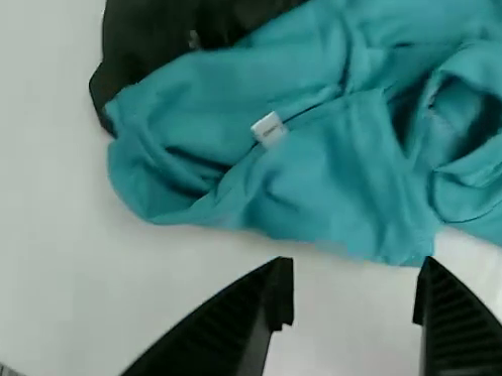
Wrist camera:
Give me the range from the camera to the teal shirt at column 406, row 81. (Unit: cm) About 22.3 cm
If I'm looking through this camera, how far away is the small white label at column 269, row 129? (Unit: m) About 0.228 m
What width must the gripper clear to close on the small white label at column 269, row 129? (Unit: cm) About 1.5 cm
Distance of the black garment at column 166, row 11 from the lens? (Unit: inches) About 9.6 in
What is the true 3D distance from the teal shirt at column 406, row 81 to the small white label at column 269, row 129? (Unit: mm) About 71 mm
